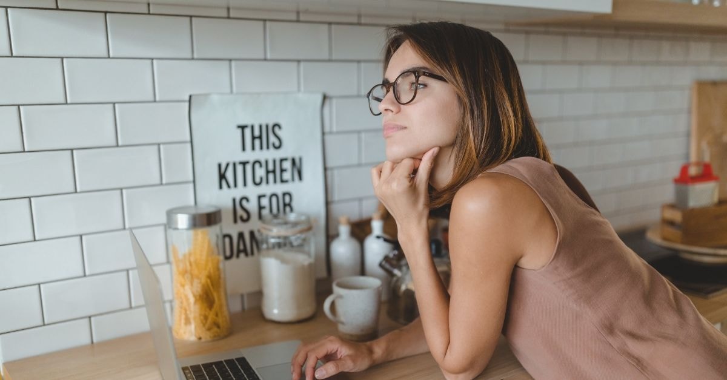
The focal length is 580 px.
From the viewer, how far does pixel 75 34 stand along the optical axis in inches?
43.3

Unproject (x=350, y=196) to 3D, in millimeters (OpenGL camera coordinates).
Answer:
(-33, -18, -1488)

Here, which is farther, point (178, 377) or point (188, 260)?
point (188, 260)

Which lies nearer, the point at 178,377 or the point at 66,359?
the point at 178,377

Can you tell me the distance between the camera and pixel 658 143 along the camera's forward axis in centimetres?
214

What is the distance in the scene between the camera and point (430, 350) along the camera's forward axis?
1.03m

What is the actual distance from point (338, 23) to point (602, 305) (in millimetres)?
866

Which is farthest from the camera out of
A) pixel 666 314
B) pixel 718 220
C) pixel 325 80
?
pixel 718 220

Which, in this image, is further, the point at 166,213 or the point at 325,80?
the point at 325,80

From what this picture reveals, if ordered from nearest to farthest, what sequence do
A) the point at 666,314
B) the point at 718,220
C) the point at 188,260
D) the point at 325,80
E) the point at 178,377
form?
1. the point at 178,377
2. the point at 666,314
3. the point at 188,260
4. the point at 325,80
5. the point at 718,220

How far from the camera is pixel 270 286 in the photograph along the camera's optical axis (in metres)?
1.27

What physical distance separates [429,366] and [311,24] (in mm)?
802

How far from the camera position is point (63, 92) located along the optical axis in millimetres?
1104

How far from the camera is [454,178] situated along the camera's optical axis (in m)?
1.03

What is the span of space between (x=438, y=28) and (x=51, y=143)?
0.75m

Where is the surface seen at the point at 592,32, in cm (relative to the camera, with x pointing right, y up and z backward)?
(74, 51, -188)

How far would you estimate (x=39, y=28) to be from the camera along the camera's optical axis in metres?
1.07

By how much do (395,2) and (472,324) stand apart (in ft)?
2.12

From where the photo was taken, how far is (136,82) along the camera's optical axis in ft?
3.84

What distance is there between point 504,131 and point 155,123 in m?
0.70

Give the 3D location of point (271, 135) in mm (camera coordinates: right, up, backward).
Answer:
(-213, 126, -1346)

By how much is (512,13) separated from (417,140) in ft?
1.71

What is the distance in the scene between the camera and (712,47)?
86.4 inches
